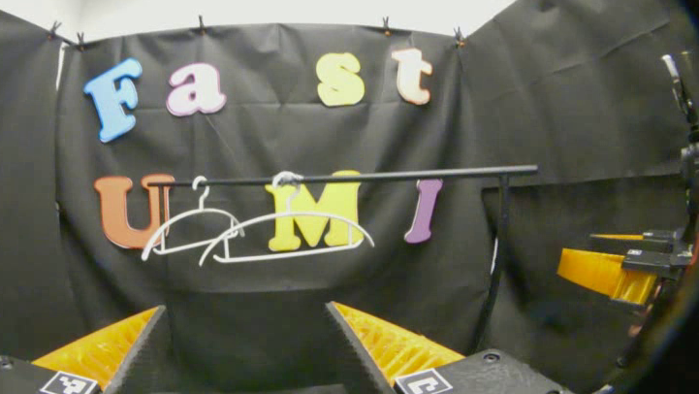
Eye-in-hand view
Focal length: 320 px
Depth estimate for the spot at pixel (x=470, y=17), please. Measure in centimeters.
Roughly 162.2 cm
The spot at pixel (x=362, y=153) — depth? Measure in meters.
Roughly 1.086 m
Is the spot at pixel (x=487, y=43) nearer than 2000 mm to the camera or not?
Yep
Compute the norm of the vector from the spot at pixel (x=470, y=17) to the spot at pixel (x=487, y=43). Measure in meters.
Roughly 0.838 m
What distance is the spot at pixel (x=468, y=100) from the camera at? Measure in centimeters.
Roughly 120.0 cm
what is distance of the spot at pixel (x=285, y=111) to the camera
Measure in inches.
Roughly 39.8 in
